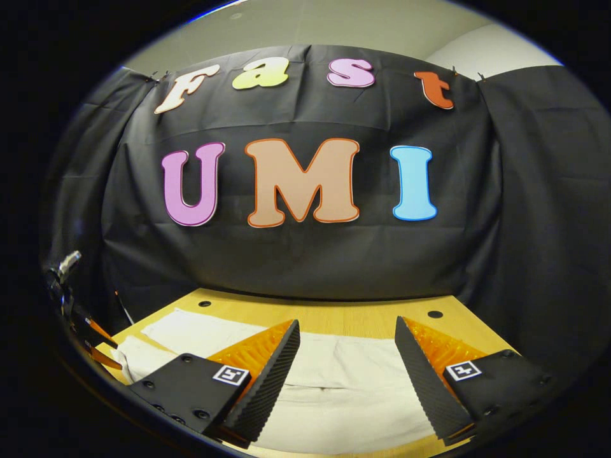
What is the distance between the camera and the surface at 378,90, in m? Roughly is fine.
~0.61 meters
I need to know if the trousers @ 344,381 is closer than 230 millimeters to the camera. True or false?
false
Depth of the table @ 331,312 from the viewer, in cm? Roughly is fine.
~66 centimeters
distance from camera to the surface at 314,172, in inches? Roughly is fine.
~25 inches
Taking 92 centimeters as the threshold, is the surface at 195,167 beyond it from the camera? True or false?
false
